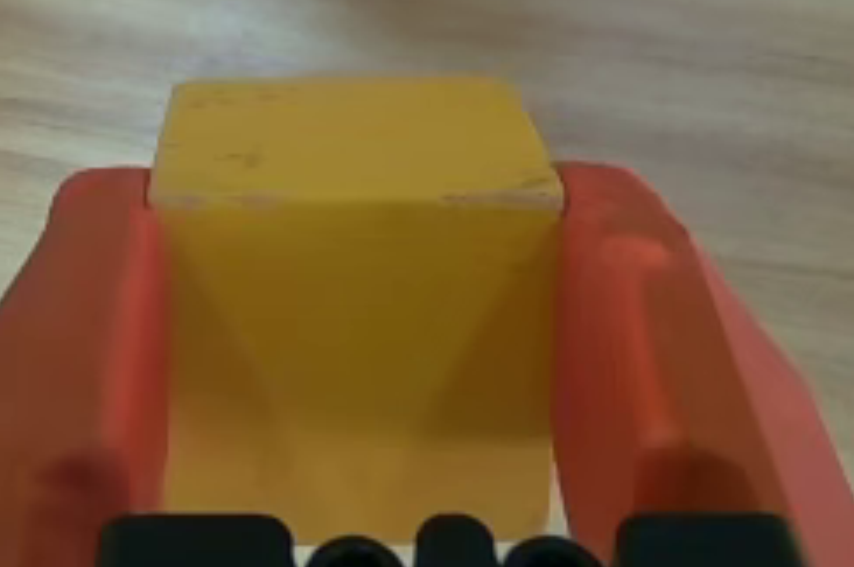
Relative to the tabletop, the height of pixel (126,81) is zero centimetres.
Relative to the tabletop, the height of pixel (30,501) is eighteen centimetres.
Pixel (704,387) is sixteen centimetres above the tabletop.
